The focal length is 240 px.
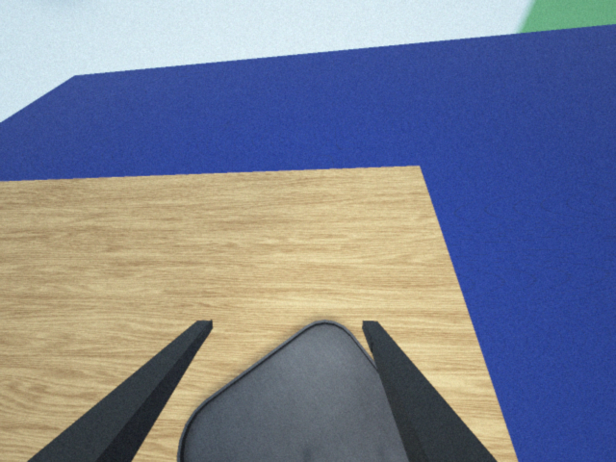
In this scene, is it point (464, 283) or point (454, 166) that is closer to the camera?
point (464, 283)

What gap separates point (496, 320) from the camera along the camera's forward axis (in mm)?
1189

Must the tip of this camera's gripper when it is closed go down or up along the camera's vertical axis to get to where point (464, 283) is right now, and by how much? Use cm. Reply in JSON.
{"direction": "down", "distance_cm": 24.0}

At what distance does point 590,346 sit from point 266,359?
5.080 feet

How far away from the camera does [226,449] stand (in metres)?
0.311

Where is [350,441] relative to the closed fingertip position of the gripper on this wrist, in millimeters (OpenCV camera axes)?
(64, 218, 185)

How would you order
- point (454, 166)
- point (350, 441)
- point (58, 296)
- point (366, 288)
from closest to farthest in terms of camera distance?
1. point (350, 441)
2. point (366, 288)
3. point (58, 296)
4. point (454, 166)

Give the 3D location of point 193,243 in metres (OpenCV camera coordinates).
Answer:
(-0.248, 0.026, 0.527)

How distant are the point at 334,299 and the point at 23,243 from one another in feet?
2.444

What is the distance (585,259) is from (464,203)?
65.7 centimetres

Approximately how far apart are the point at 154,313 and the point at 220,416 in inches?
8.52

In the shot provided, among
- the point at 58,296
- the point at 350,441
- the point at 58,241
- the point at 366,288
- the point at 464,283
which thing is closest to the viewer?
the point at 350,441

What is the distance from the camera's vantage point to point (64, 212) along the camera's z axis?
2.079 ft

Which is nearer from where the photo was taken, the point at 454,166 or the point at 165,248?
the point at 165,248

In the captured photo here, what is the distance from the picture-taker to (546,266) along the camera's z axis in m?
1.332

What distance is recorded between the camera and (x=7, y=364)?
0.408 meters

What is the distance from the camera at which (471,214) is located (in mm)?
1594

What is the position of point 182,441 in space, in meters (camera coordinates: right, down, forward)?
(-0.162, 0.272, 0.314)

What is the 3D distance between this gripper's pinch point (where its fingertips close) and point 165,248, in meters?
0.505

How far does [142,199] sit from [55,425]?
0.465m

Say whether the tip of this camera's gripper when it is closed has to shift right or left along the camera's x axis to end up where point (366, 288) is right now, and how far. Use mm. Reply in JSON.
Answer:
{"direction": "right", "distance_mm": 112}

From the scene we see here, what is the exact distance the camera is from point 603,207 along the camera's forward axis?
1524 mm

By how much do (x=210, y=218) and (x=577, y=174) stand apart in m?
2.441

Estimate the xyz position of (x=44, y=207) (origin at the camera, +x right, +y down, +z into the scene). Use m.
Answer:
(-0.709, -0.064, 0.654)

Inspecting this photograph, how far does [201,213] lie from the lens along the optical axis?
58.1 centimetres

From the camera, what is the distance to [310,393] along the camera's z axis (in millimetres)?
339

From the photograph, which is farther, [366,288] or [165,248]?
[165,248]
